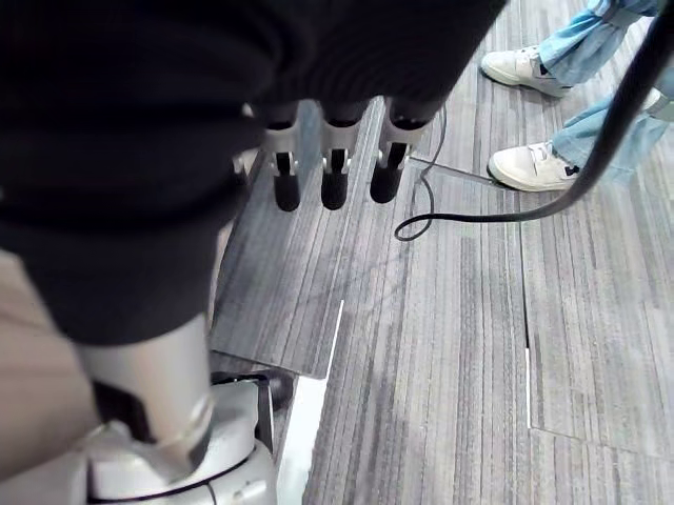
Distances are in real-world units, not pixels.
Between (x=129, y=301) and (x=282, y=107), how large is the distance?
8.7cm

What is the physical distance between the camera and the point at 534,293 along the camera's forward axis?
0.594m

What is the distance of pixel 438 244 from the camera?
611 millimetres

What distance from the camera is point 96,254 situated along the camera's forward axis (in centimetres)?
5.5

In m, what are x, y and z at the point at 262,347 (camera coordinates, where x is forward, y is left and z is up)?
(0.484, 0.099, -0.112)

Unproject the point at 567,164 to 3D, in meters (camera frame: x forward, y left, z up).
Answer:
(0.652, -0.466, 0.211)

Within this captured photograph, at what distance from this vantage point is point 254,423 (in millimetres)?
196

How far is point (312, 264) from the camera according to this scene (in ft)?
1.815

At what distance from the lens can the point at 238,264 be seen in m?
0.534

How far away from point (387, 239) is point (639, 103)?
1.761ft

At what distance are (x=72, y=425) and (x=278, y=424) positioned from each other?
0.322 meters

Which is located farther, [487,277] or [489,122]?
[489,122]

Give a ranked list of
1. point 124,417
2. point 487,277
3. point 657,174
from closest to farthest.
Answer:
point 124,417 < point 487,277 < point 657,174

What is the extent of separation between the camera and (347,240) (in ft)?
1.920

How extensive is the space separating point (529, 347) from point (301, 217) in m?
0.443

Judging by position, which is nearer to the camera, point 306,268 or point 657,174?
point 306,268

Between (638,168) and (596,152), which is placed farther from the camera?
(638,168)

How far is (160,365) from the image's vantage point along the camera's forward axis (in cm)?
7.4

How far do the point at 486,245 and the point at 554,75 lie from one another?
18.85 inches

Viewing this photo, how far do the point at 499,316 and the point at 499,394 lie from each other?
0.128 m

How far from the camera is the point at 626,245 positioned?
0.665m

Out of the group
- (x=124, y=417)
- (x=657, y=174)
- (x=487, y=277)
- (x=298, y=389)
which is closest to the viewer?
(x=124, y=417)

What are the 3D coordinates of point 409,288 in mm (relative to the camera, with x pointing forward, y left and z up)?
(560, -134, -29)
